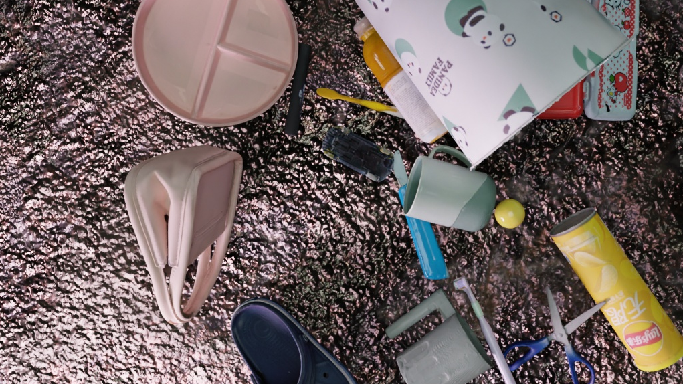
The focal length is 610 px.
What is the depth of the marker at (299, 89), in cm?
87.4
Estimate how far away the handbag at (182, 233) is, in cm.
81.3
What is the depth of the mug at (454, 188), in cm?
82.6
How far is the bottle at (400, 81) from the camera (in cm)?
82.2
